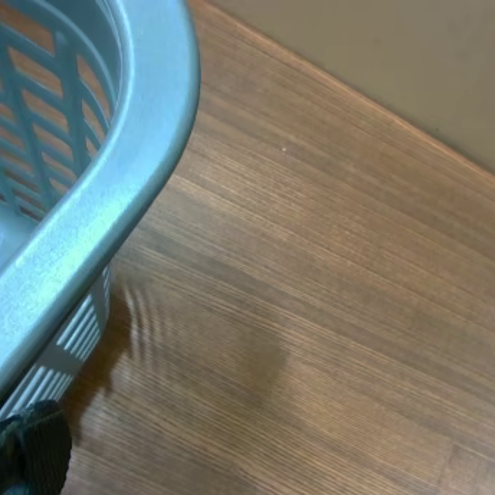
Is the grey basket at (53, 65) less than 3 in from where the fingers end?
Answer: nope
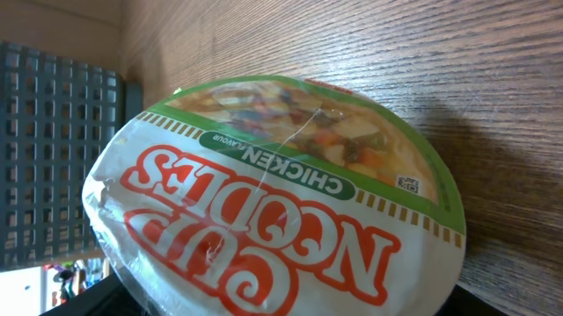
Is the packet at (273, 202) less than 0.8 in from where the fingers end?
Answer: nope
